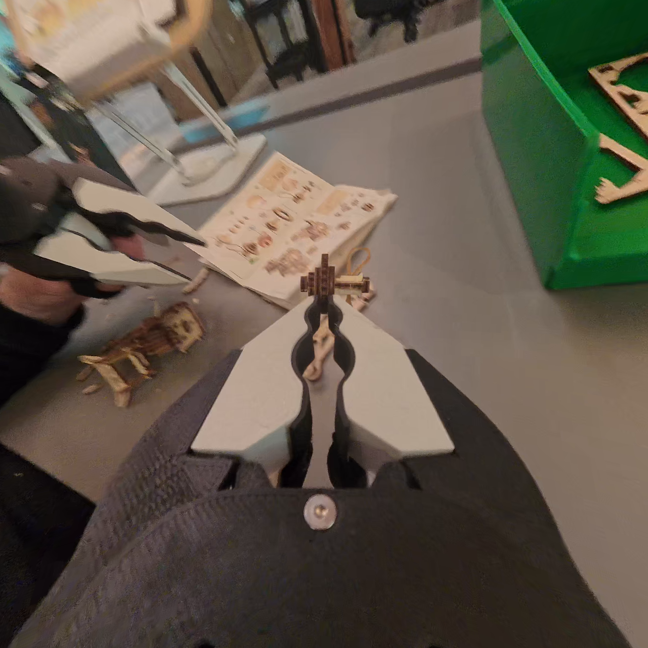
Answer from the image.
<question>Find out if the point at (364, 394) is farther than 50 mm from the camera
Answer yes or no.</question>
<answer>Yes</answer>
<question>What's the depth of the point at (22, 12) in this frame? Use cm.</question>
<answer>37.5 cm</answer>
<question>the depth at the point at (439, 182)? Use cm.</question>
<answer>27.1 cm</answer>
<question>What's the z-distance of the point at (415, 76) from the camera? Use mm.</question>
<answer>411 mm</answer>
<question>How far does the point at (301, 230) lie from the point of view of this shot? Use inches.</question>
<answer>11.7 in</answer>
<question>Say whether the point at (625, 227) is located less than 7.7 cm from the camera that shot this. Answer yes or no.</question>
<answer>No</answer>
